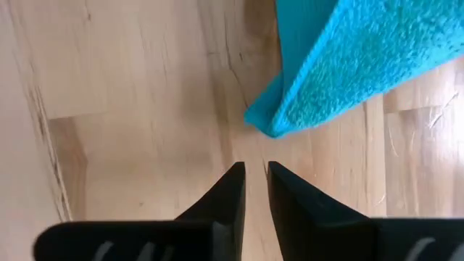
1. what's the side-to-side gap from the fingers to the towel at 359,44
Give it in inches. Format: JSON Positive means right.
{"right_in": 1.8}
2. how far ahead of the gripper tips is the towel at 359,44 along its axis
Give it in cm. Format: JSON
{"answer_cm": 1.8}
